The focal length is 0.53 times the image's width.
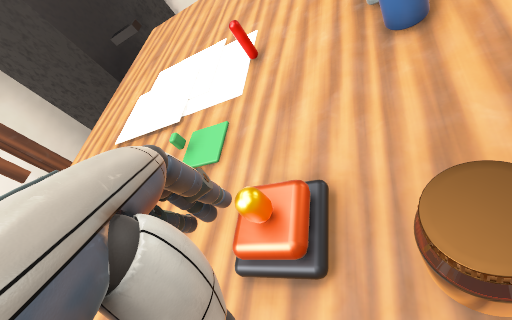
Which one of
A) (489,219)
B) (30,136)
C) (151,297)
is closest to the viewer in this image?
(151,297)

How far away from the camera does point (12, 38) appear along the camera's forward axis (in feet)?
4.78

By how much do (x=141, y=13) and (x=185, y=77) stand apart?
58.59 inches

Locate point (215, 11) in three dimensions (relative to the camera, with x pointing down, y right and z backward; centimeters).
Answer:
(-48.5, -13.2, -90.5)

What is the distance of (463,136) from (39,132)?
265.1 cm

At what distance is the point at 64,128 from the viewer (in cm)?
229.6

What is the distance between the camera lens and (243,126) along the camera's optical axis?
19.01 inches

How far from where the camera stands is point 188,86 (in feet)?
2.21

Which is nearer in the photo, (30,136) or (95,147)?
(95,147)

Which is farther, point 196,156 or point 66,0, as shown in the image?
point 66,0

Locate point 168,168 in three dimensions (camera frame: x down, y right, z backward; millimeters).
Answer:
(4, -42, -133)

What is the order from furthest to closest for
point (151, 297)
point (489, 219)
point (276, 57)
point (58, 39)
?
point (58, 39)
point (276, 57)
point (489, 219)
point (151, 297)

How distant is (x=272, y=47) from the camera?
22.79 inches

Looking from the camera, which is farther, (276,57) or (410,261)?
(276,57)

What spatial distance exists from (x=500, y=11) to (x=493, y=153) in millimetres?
204

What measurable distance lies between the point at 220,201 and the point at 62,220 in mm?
131

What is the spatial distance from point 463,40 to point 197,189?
37.7 centimetres

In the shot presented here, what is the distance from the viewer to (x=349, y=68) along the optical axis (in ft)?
1.38

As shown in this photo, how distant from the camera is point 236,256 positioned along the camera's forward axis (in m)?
0.32

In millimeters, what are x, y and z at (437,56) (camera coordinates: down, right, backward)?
(-130, 227, -347)

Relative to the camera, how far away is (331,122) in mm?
381

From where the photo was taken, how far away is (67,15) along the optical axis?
1.42 metres

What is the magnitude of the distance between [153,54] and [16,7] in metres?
0.86
